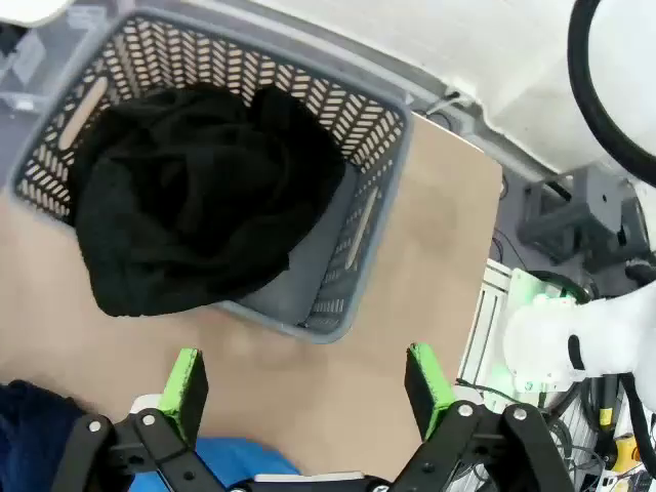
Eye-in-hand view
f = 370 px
> How much distance lies between the surface at <354, 377> and the surface at <70, 320>, point to point? Roughly is fine.
roughly 12 inches
> The surface at <70, 320>: more than 8 inches from the lens or not? Write 1 for yes and 0 for no.
1
> How far is the surface at <117, 141> located from the surface at <456, 346>? Roughly is fine.
roughly 16 inches
